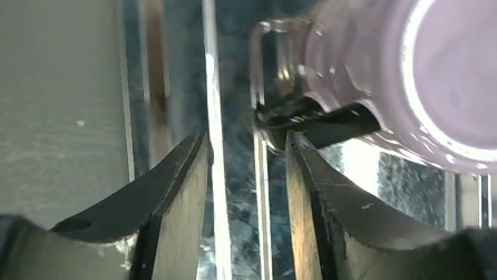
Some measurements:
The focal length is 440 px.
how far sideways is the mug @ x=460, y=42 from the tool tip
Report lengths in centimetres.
7.1 centimetres right
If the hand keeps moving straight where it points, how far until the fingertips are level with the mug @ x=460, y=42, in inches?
0.9 inches
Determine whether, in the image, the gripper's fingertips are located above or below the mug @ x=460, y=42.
below
